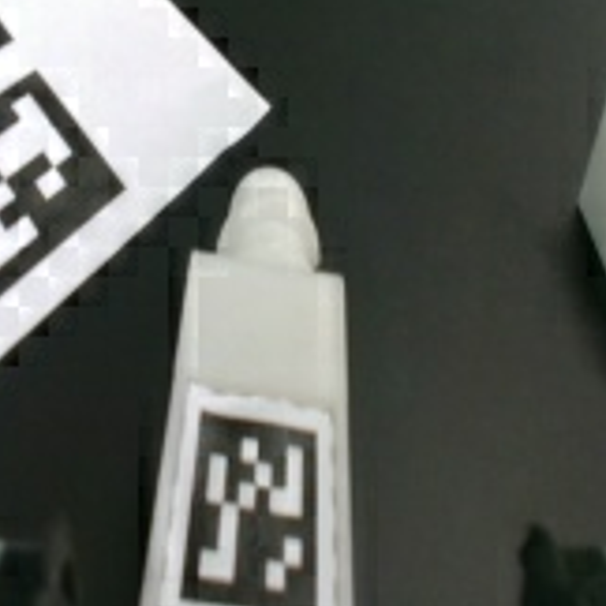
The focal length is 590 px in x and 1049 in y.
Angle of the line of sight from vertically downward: 46 degrees
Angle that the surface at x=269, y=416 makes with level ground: 0 degrees
